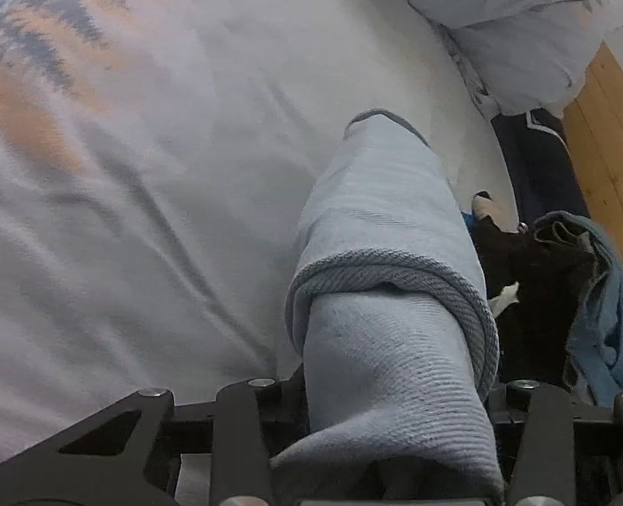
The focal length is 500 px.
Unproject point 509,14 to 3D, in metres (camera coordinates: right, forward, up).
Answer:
(0.385, 0.883, 0.487)

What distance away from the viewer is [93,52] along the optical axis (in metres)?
0.209

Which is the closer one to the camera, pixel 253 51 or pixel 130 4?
pixel 130 4

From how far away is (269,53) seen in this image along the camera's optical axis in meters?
0.344

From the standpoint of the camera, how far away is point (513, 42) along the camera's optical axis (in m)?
0.934

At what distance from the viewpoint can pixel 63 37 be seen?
19.5 centimetres

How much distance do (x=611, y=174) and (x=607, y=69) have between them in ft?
1.273

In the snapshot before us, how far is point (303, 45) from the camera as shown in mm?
394

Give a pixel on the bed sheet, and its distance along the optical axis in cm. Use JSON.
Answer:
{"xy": [44, 123], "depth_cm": 17.7}

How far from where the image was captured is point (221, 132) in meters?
0.272

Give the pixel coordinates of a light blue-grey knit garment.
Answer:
[385,257]

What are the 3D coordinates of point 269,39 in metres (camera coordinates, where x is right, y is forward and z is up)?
(-0.035, 0.351, 0.157)

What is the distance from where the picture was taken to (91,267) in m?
0.180

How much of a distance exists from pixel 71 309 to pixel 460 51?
102.3cm

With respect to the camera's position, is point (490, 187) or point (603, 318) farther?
point (490, 187)

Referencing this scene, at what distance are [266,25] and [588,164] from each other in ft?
3.690

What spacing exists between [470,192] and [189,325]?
21.08 inches

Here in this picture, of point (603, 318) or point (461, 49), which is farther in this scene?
point (461, 49)

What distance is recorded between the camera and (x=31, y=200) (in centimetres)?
16.4
